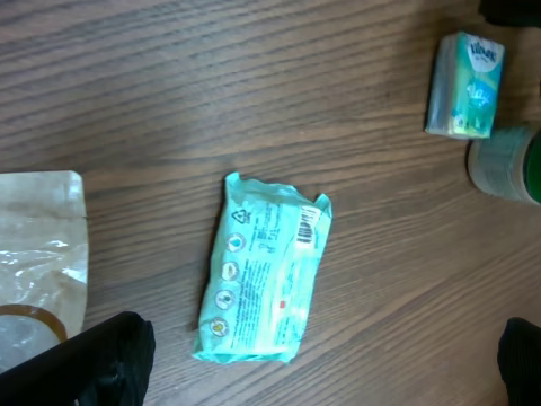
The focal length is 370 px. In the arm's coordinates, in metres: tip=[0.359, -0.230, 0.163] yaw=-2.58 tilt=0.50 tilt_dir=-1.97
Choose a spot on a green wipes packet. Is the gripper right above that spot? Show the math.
Green wipes packet: at (271, 238)
Spot straight below the gripper: (222, 216)
Gap right in the image ~ 0.031 m
Gap up in the image ~ -0.017 m
Image right, in the arm's axes = (cos(yaw), sin(yaw)) = (cos(-2.58), sin(-2.58)) = (-0.846, -0.533)
Image up, in the arm's axes = (-sin(yaw), cos(yaw)) = (0.533, -0.846)
Move = gap right * image right + gap up * image up = 0.031 * (-0.846, -0.533) + (-0.017) * (0.533, -0.846) = (-0.035, -0.002) m
New position = tip + move = (0.359, -0.230) + (-0.035, -0.002) = (0.324, -0.232) m
Distance to move = sqrt((-0.035)**2 + (-0.002)**2) = 0.035 m
Lined up (within 0.02 m)? 0.035 >= 0.02, so no
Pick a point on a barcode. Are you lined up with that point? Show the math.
Barcode: at (309, 212)
Spot straight below the gripper: (222, 216)
Gap right in the image ~ 0.059 m
Gap up in the image ~ -0.002 m
Image right, in the arm's axes = (cos(yaw), sin(yaw)) = (cos(-2.58), sin(-2.58)) = (-0.846, -0.533)
Image up, in the arm's axes = (-sin(yaw), cos(yaw)) = (0.533, -0.846)
Move = gap right * image right + gap up * image up = 0.059 * (-0.846, -0.533) + (-0.002) * (0.533, -0.846) = (-0.051, -0.030) m
New position = tip + move = (0.359, -0.230) + (-0.051, -0.030) = (0.308, -0.260) m
Distance to move = sqrt((-0.051)**2 + (-0.030)**2) = 0.059 m
Lined up (within 0.02 m)? 0.059 >= 0.02, so no
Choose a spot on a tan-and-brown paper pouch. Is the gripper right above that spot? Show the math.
Tan-and-brown paper pouch: at (23, 223)
Spot straight below the gripper: (222, 216)
Gap right in the image ~ -0.104 m
Gap up in the image ~ 0.003 m
Image right, in the arm's axes = (cos(yaw), sin(yaw)) = (cos(-2.58), sin(-2.58)) = (-0.846, -0.533)
Image up, in the arm's axes = (-sin(yaw), cos(yaw)) = (0.533, -0.846)
Move = gap right * image right + gap up * image up = -0.104 * (-0.846, -0.533) + 0.003 * (0.533, -0.846) = (0.090, 0.053) m
New position = tip + move = (0.359, -0.230) + (0.090, 0.053) = (0.449, -0.177) m
Distance to move = sqrt(0.090**2 + 0.053**2) = 0.104 m
Lined up (within 0.02 m)? 0.104 >= 0.02, so no
